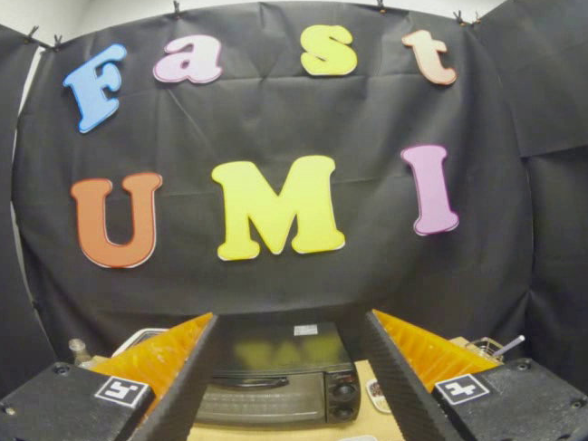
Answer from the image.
What distance is there between the toaster oven at (278, 378) and the spot at (82, 325)? Use a full sentence.

As the crow flies, the toaster oven at (278, 378) to the spot at (82, 325) is 708 mm.

Please tell me the depth of the toaster oven at (278, 378) as seen from the camera. Use a full sentence.

Measured from the camera, the toaster oven at (278, 378) is 386 mm away.

If I'm looking through this camera, how far away is the spot at (82, 325)? Use a full sentence.

Looking through the camera, the spot at (82, 325) is about 675 mm away.

Depth of the spot at (337, 66) from the viewer? Use a full sentence.

The camera sees the spot at (337, 66) at a depth of 808 mm.

In this picture, how far from the camera is the spot at (428, 359)? Use a full sentence.

As far as I can tell, the spot at (428, 359) is 93 mm from the camera.

Next, the distance between the spot at (337, 66) and the spot at (428, 359). Reply in plain English.

Straight-line distance, the spot at (337, 66) to the spot at (428, 359): 956 mm.

Please give distance of the spot at (331, 114) from the spot at (505, 167). Use a full sentence.

The straight-line distance between the spot at (331, 114) and the spot at (505, 167) is 669 mm.

Let me check the distance from the spot at (179, 114) to the spot at (437, 102). Use a full sentence.

The distance of the spot at (179, 114) from the spot at (437, 102) is about 836 mm.

